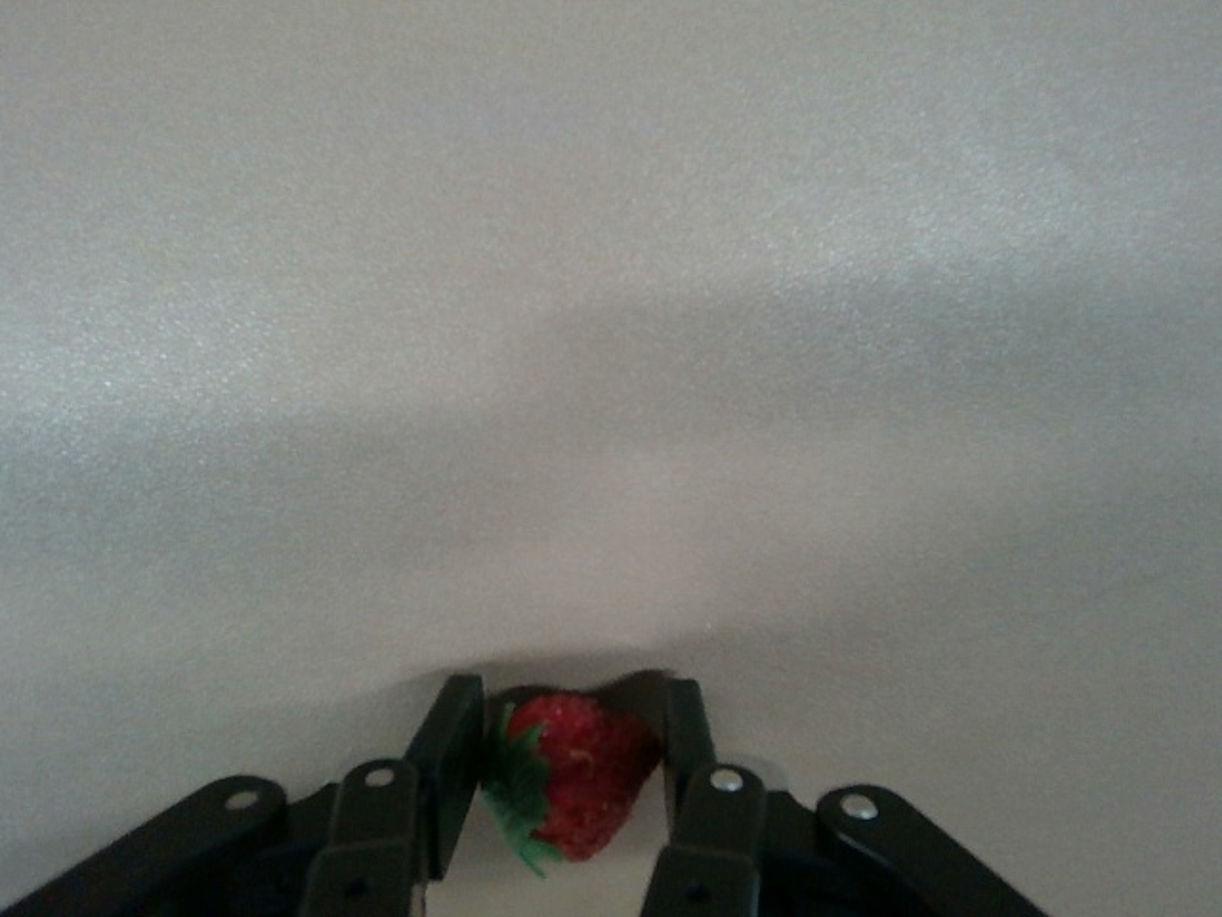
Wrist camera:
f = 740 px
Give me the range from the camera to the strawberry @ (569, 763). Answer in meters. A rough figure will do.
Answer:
0.14 meters.
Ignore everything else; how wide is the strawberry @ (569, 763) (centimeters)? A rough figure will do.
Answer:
3 centimeters.
